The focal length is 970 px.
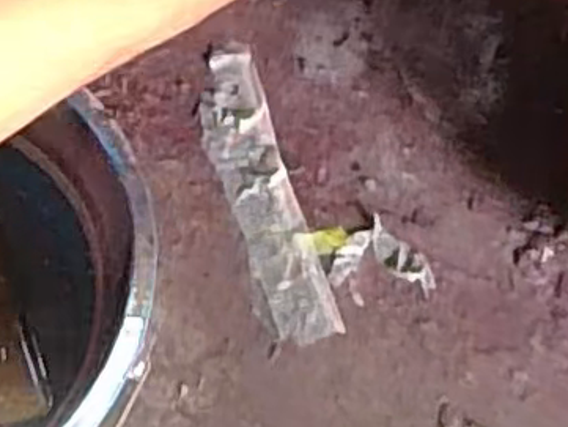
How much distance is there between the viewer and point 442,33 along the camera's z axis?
0.857 meters

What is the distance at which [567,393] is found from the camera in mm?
790

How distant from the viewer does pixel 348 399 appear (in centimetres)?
74.6

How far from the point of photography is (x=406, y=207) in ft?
2.676

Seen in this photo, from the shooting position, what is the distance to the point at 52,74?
345 mm

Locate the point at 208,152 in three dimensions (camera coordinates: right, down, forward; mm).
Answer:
(-62, -50, 781)

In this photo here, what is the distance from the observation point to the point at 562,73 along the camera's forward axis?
2.823ft

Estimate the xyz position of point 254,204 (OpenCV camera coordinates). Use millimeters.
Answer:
(-26, -8, 776)

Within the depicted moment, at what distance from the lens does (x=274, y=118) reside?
811mm

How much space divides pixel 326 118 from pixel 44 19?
0.496 meters

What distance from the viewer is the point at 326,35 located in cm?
83.7

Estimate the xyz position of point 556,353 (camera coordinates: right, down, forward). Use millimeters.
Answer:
(206, 108, 800)

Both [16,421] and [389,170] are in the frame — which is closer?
[16,421]

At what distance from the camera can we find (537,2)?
866mm

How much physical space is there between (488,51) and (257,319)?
12.37 inches

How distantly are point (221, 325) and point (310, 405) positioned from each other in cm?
8.8

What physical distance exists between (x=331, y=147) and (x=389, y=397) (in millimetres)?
207

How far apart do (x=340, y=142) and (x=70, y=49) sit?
0.490m

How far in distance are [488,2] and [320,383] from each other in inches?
14.29
